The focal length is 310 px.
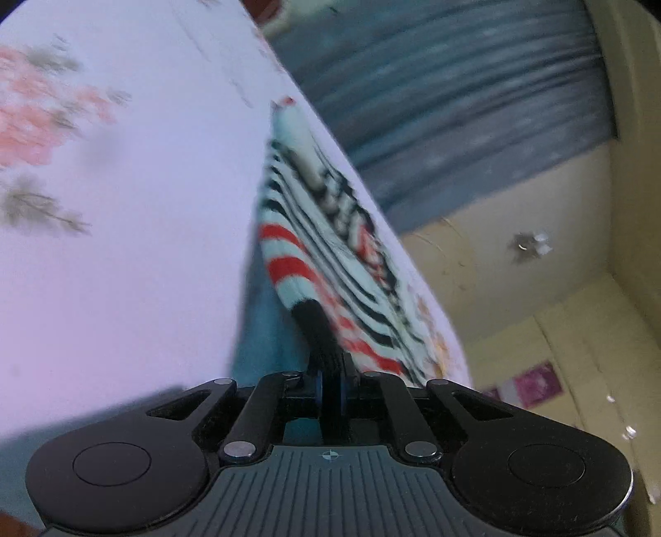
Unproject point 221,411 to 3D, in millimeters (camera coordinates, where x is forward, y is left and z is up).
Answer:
(78, 31, -35)

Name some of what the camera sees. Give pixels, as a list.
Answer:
- black ribbed cuff (318, 326)
- small striped sweater (326, 231)

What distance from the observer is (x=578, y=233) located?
7.192 feet

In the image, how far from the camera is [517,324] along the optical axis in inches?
114.96

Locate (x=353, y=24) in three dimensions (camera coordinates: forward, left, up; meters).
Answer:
(1.229, -0.119, 1.425)

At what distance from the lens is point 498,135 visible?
64.63 inches

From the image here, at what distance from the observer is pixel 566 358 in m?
2.331

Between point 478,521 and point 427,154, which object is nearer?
point 478,521

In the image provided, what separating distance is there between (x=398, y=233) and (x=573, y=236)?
72.11 inches

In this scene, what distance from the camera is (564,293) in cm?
267.1

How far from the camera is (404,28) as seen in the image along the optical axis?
1238 mm

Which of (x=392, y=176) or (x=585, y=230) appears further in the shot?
(x=585, y=230)

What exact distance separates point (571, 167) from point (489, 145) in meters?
0.894

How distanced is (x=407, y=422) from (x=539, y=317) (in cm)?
354.1

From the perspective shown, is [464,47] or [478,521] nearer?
[478,521]

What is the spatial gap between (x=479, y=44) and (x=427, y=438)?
2088 millimetres

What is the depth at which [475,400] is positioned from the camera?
8.0 cm

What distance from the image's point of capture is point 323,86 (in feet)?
4.812
